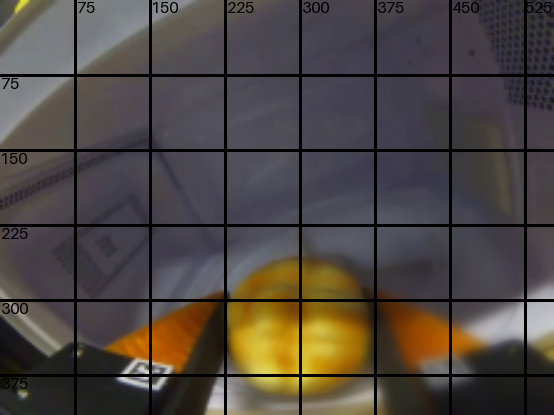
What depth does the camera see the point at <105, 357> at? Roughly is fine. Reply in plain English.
It's about 66 mm away.
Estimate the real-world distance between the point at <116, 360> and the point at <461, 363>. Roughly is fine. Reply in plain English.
Close to 93 mm.
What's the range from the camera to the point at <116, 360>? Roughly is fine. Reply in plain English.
Depth: 66 mm.
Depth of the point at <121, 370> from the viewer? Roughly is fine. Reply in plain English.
About 62 mm from the camera.
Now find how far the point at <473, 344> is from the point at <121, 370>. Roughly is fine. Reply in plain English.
The distance is about 101 mm.
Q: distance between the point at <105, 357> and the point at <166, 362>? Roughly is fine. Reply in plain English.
I'd say 19 mm.
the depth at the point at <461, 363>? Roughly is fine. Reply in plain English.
I'd estimate 59 mm.
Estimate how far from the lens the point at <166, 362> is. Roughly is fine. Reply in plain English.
I'd estimate 77 mm.
